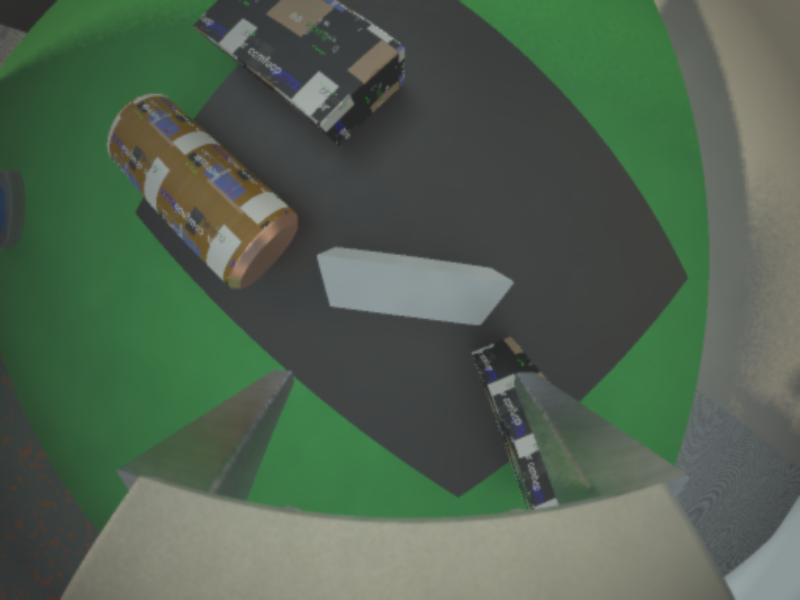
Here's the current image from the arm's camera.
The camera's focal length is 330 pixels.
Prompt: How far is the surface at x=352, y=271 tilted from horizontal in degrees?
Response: 51

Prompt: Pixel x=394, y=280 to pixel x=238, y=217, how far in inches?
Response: 3.2

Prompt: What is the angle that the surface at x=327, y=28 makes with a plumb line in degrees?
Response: 90

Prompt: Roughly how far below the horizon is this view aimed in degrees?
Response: 76

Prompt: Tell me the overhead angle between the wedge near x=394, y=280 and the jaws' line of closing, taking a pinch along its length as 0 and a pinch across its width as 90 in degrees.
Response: 7

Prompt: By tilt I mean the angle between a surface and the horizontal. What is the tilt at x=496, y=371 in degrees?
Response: 90

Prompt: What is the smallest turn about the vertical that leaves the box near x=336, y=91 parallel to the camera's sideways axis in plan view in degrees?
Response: 44

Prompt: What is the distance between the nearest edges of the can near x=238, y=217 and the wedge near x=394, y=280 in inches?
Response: 0.9

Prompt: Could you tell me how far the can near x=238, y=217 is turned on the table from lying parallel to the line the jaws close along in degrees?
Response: 42

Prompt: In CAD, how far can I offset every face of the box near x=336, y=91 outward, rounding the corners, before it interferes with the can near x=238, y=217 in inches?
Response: 1.6

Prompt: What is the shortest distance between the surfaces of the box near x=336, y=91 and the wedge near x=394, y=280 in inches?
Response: 2.4

